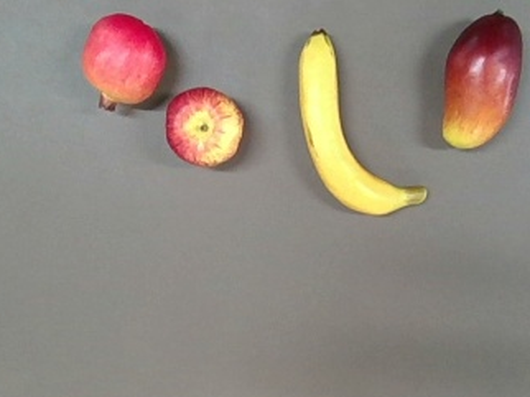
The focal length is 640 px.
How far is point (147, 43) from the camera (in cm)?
57.1
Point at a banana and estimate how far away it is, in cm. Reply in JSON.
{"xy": [338, 132], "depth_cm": 60.5}
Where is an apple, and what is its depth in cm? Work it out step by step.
Location: (206, 127)
Edge pixels: (205, 88), (205, 167)
Apparent size = 167 - 88 = 79 px
True size ≈ 7.1 cm
Distance = focal length * true size / apparent size = 640 * 7.1 / 79 = 57.5 cm
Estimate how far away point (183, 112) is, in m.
0.583
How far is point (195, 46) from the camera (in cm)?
63.0
